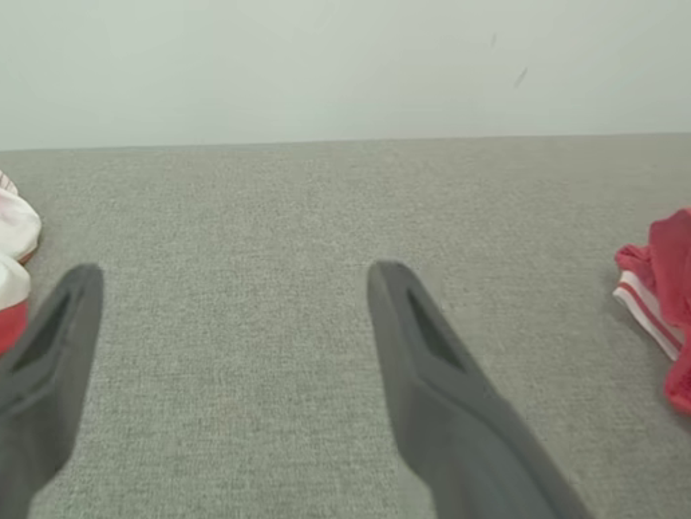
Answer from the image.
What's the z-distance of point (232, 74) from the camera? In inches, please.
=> 24.4 inches
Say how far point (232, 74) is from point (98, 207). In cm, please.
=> 29.0 centimetres
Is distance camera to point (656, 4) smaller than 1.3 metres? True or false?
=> true
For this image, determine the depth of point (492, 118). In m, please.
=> 0.686 metres
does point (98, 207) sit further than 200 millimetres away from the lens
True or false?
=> true
